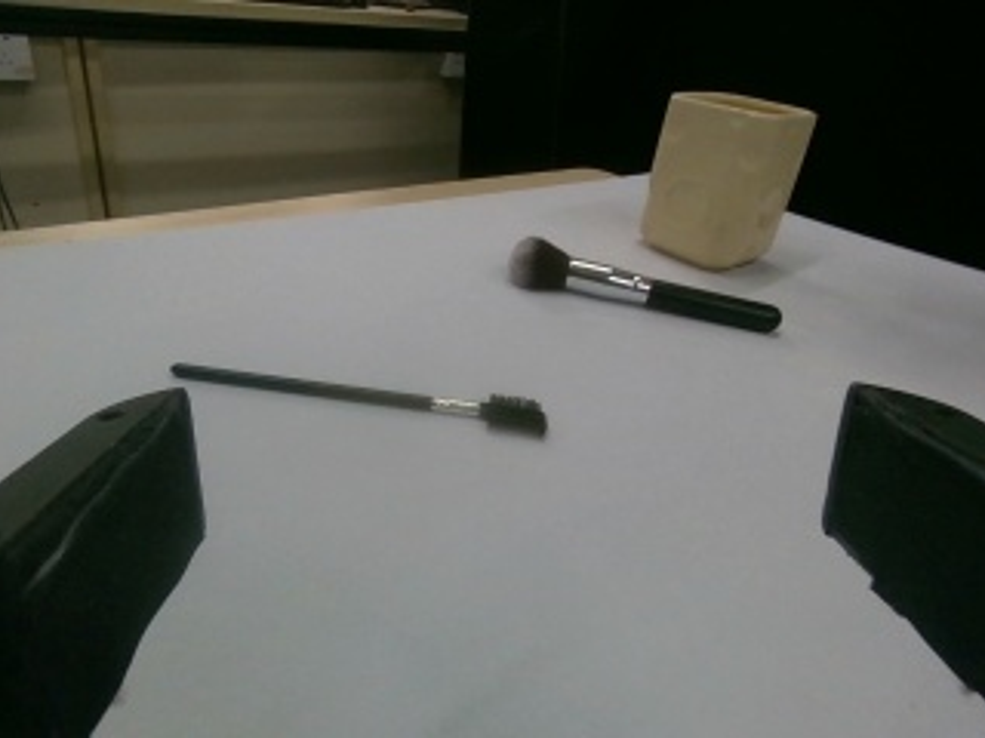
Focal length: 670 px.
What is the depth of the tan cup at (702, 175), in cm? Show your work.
True size ~ 10.0 cm
Edge pixels: (653, 163), (790, 197)
Apparent size = sqrt((790 - 653)**2 + (197 - 163)**2) = 141 px
Distance from the camera = focal length * true size / apparent size = 670 * 10.0 / 141 = 47.5 cm
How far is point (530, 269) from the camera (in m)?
0.410
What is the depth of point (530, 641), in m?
0.195
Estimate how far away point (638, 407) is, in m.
0.311
